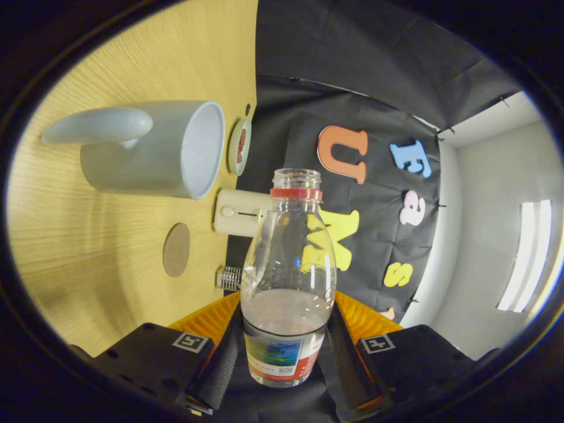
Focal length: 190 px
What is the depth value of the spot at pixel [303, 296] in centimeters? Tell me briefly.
9.5 centimetres.
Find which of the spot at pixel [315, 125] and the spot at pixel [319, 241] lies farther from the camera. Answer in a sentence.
The spot at pixel [315, 125] is farther.
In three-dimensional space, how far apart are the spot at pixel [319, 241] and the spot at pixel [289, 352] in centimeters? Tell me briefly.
Close to 8.6 centimetres.
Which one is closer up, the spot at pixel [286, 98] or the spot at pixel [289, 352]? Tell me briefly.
The spot at pixel [289, 352], I think.
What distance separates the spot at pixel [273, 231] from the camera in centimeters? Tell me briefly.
Looks like 10.6 centimetres.
